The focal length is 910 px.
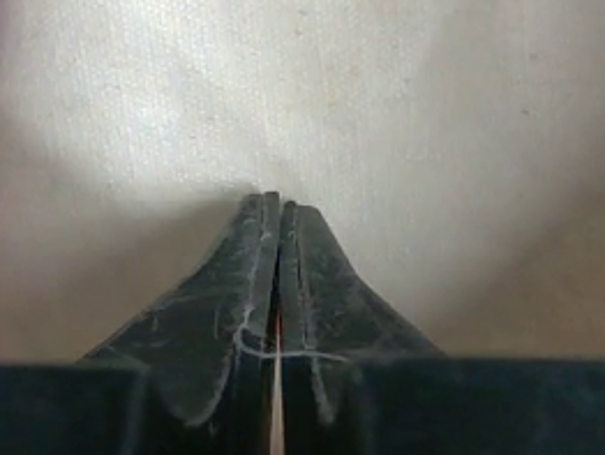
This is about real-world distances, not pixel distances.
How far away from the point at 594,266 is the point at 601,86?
3.2 centimetres

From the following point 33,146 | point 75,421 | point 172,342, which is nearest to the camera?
point 75,421

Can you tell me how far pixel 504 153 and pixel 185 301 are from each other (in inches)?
3.19

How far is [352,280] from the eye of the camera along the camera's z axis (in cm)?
10.6

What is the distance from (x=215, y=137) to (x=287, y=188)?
15 millimetres

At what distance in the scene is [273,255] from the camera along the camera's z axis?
11.7 cm

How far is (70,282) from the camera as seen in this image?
146mm

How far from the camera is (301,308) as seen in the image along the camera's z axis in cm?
9.8

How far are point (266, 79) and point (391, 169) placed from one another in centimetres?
2.7

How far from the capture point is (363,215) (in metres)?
0.158

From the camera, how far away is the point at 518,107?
0.160 meters

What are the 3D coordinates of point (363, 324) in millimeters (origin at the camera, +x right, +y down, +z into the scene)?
(6, 9, 92)

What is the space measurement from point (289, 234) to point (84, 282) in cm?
4.0

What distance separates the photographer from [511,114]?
0.524 ft

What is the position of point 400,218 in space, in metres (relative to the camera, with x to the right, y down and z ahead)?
(0.017, -0.002, 0.159)

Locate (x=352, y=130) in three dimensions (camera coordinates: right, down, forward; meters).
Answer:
(0.008, -0.017, 0.155)

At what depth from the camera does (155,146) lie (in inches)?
5.72

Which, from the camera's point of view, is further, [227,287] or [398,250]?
[398,250]

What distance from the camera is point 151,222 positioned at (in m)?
0.148

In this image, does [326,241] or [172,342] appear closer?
[172,342]

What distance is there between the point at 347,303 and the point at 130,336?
0.91 inches

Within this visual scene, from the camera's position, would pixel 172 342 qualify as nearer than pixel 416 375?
No

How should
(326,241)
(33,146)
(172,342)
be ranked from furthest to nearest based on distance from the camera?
(33,146) > (326,241) > (172,342)
